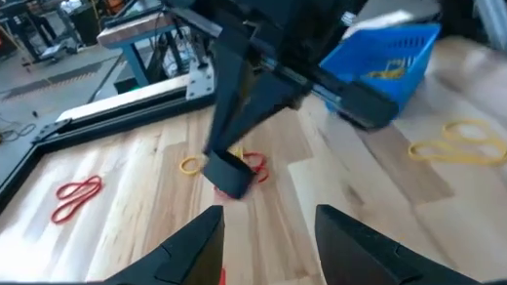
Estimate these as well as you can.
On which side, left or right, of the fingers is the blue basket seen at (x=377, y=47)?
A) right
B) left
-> A
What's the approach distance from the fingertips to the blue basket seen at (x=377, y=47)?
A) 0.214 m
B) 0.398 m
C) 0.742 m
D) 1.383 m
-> B
